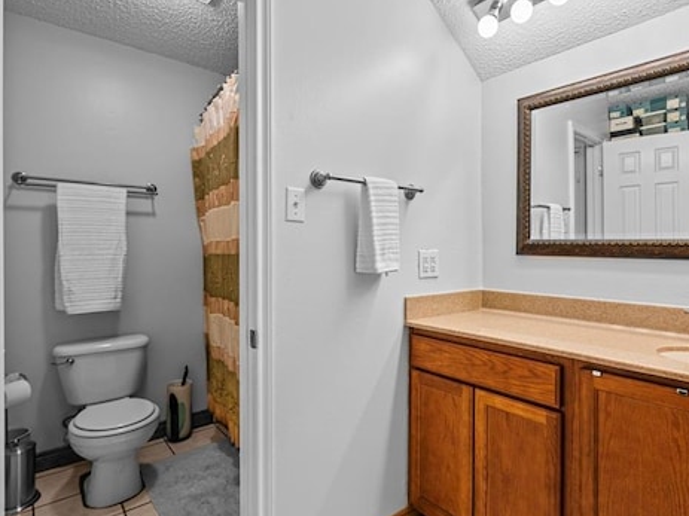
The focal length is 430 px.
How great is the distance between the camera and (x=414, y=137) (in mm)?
1813

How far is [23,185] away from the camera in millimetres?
2393

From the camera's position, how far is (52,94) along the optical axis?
247 cm

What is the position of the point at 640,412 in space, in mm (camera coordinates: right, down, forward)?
(802, 419, 1101)

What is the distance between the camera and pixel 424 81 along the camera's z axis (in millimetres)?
1854

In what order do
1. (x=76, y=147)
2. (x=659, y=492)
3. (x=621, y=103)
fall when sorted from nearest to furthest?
(x=659, y=492) < (x=621, y=103) < (x=76, y=147)

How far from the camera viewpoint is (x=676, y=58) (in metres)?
1.43

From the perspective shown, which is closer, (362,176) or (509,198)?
(362,176)

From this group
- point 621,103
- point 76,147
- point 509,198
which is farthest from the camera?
point 76,147

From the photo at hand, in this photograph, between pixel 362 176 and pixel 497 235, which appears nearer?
pixel 362 176

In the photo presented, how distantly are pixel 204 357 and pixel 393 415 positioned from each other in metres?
1.65

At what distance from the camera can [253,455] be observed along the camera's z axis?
4.69 feet

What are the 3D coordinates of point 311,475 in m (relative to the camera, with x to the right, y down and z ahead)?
(-0.11, 0.75, 1.53)

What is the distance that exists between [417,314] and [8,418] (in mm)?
2149

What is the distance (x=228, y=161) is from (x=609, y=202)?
1.72 m

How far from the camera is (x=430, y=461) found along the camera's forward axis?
1.72 meters

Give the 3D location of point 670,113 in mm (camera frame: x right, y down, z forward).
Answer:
(1189, -527, 1453)

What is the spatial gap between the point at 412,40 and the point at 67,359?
227 centimetres

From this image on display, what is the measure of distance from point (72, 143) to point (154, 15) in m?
0.82

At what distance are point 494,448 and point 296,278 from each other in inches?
35.4

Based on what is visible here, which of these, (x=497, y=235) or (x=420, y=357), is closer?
(x=420, y=357)

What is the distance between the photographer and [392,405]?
5.76 feet

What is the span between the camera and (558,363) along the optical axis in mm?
1282
